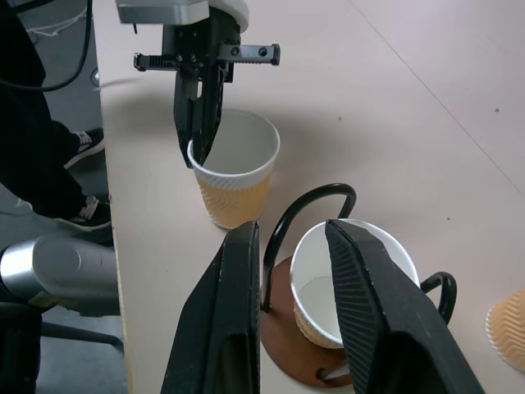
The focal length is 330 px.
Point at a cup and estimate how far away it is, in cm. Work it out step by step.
Location: (250, 139)
Endpoints: (214, 222), (243, 111)
Apparent size = √((243 − 214)² + (222 − 111)²) = 115 px
Real size ≈ 10.0 cm
Distance = focal length × real size ÷ apparent size = 330 × 10.0 ÷ 115 = 28.7 cm
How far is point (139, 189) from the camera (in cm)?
33.1
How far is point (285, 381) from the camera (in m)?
0.24
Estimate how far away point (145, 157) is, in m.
0.35
